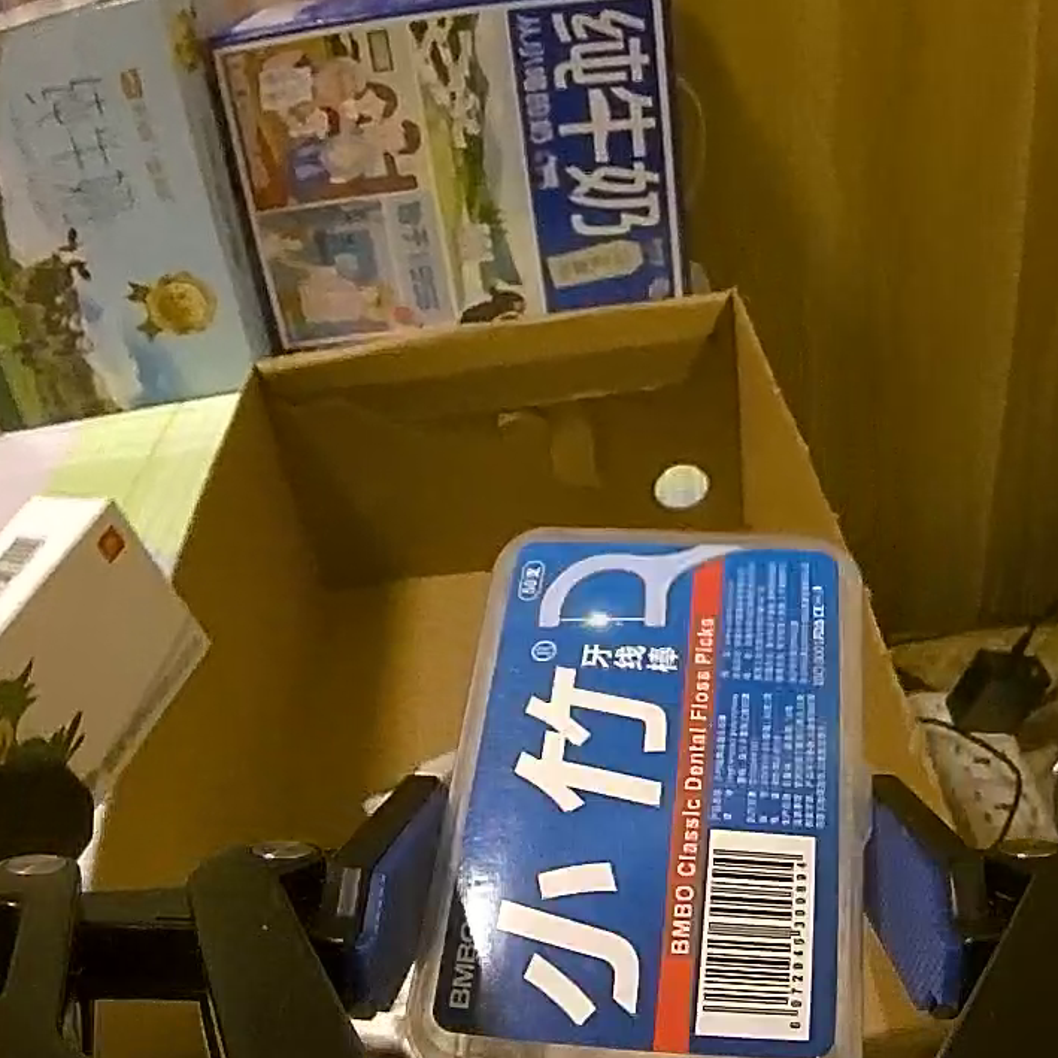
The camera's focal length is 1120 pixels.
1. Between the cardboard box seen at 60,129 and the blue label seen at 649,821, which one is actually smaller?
the blue label
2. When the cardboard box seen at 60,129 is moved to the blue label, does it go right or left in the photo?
right
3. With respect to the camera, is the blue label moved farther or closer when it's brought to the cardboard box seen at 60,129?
farther
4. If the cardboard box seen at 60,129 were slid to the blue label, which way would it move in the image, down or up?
down
